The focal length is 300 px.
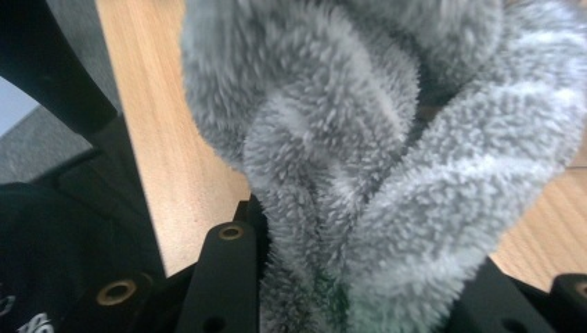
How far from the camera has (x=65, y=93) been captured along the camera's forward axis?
33.9 cm

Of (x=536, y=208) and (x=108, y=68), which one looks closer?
(x=536, y=208)

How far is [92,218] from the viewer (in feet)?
0.800

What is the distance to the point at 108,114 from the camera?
401mm

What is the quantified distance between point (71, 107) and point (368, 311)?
42.0 cm

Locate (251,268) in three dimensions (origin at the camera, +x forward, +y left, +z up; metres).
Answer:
(0.063, 0.009, -0.022)

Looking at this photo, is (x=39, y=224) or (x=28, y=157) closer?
(x=39, y=224)

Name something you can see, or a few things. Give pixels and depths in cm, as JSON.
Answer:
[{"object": "cloth", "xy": [360, 151], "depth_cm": 7.2}]

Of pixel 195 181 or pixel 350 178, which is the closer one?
pixel 350 178

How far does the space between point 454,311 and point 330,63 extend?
5.6 centimetres

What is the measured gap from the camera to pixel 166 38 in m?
0.210

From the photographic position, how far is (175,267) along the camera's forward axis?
159 mm

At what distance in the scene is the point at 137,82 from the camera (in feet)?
0.657

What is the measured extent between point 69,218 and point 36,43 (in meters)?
0.178

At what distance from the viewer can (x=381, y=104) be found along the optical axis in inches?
2.71

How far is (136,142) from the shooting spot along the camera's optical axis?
0.186 m

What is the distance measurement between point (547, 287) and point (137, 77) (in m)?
0.258

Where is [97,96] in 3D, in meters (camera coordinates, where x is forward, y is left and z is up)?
(0.375, 0.245, 0.087)
